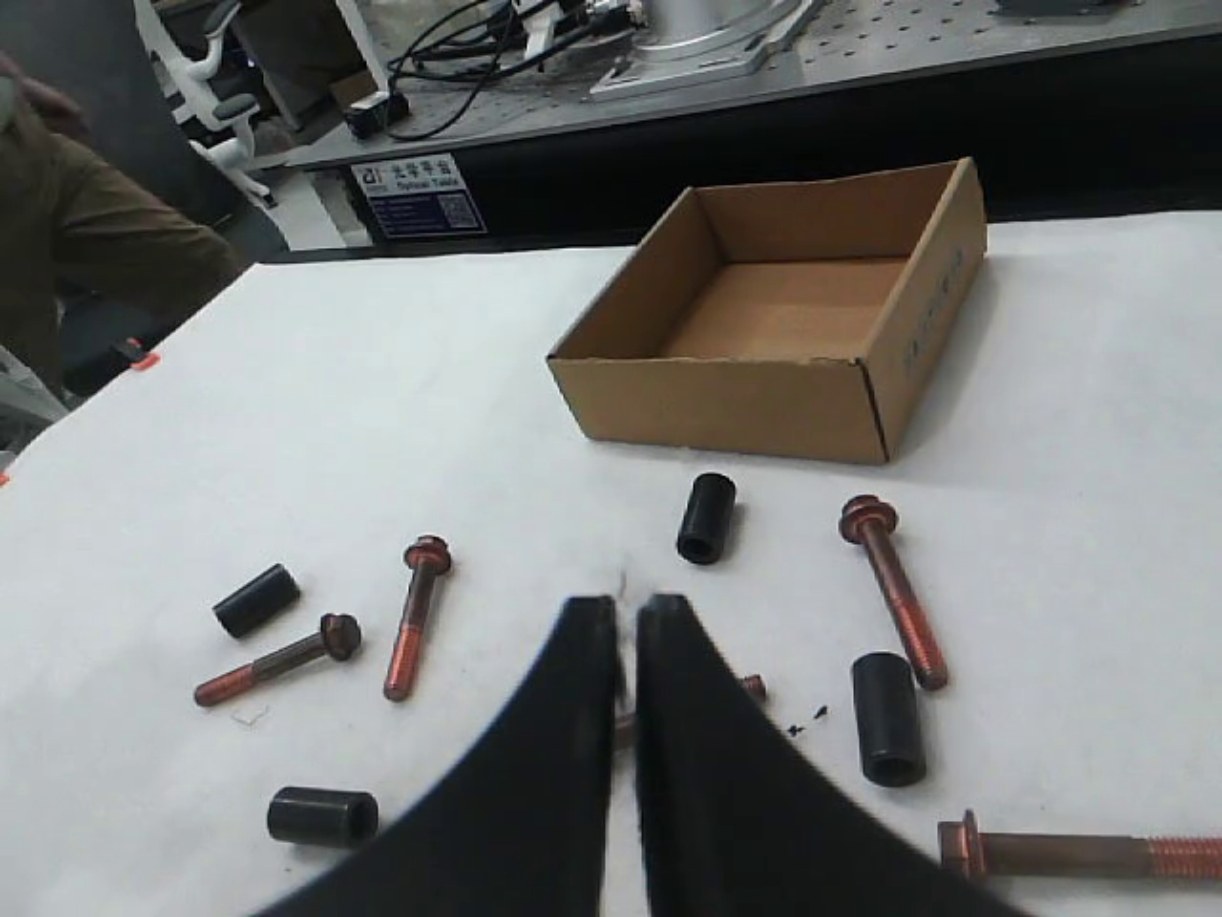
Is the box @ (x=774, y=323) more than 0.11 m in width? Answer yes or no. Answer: Yes
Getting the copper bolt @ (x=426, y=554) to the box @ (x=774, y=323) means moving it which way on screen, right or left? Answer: Right
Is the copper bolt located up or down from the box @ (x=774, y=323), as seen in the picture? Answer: Down
